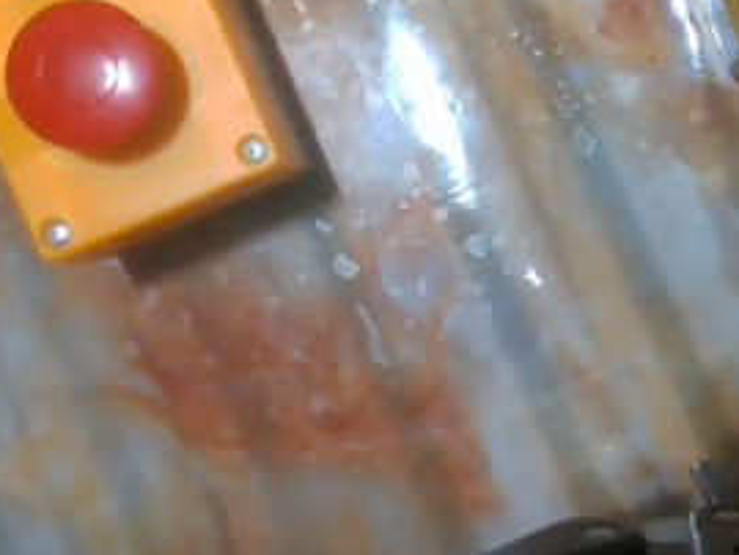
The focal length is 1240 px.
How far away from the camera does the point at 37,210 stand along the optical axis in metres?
0.360

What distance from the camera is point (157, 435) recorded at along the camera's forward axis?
42.3 centimetres

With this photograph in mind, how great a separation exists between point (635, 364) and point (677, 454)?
32mm

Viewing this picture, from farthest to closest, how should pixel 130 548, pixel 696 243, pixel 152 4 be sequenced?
pixel 130 548, pixel 696 243, pixel 152 4

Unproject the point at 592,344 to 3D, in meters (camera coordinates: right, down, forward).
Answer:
(0.073, 0.022, 0.403)

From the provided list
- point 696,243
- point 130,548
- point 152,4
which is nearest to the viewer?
point 152,4

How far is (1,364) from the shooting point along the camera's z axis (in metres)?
0.429

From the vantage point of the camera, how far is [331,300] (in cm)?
41.5

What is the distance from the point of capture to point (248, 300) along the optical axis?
41.8 centimetres

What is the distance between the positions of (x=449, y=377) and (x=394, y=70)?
0.339 ft

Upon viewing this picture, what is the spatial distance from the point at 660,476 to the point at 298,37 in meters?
0.187

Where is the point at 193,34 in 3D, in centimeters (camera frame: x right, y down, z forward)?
(-4.9, -6.8, 35.2)

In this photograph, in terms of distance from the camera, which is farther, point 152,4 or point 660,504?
point 660,504

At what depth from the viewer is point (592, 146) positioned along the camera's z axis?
40.2 cm

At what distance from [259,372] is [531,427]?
91 millimetres

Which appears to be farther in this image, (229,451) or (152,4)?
(229,451)

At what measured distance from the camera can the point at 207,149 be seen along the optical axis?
353 millimetres

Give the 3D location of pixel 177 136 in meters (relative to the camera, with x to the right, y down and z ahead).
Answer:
(-0.053, -0.039, 0.353)

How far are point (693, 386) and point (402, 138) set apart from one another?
12.6cm

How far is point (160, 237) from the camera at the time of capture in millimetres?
422

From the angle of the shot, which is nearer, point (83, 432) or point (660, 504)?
point (660, 504)

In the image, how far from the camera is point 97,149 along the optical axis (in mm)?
337

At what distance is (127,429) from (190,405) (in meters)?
0.022
